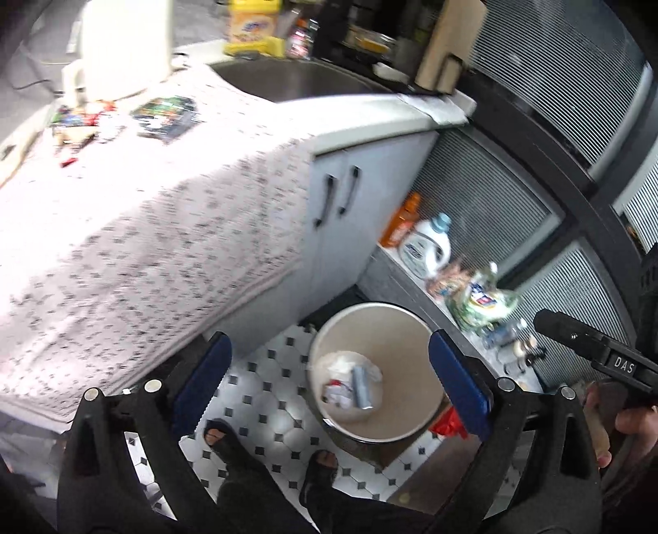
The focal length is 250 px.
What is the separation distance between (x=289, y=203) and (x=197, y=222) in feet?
0.45

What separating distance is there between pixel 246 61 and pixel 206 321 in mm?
612

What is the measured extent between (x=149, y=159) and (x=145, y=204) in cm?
6.4

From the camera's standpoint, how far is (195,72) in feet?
1.14

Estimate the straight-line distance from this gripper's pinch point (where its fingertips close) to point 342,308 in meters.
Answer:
0.99

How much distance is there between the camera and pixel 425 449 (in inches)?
33.96

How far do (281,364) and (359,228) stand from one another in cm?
66.4

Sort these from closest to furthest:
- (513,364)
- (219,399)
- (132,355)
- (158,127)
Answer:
(158,127) → (132,355) → (513,364) → (219,399)

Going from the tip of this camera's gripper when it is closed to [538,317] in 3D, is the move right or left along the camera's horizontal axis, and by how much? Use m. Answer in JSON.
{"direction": "right", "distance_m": 0.160}

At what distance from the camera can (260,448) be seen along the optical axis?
0.77 m

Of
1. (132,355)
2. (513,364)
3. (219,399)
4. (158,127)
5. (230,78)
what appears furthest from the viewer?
(219,399)

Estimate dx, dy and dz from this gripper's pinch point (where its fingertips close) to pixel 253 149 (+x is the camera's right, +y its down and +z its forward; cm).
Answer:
(-7.9, -15.3, 10.7)

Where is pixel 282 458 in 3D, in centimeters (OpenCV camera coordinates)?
(-18.1, 76.4, 76.2)

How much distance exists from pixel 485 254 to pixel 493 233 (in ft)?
0.28

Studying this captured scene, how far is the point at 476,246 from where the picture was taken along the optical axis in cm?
75.1

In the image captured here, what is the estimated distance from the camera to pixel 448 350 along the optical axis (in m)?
0.09

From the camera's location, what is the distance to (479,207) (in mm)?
680

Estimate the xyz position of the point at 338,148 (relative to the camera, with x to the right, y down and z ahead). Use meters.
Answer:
(0.014, -0.169, 0.347)

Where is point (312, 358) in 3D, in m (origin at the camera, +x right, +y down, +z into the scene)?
(-0.024, 0.142, 0.359)

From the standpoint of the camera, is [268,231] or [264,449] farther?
[264,449]

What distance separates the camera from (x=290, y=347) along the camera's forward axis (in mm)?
1029

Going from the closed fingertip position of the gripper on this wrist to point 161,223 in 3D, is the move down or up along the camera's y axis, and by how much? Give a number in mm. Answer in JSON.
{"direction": "up", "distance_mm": 75}

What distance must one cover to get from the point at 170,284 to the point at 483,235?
2.748 feet

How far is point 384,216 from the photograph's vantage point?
0.74 m

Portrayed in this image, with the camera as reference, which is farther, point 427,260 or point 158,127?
point 427,260

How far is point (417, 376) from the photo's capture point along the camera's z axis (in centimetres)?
44.5
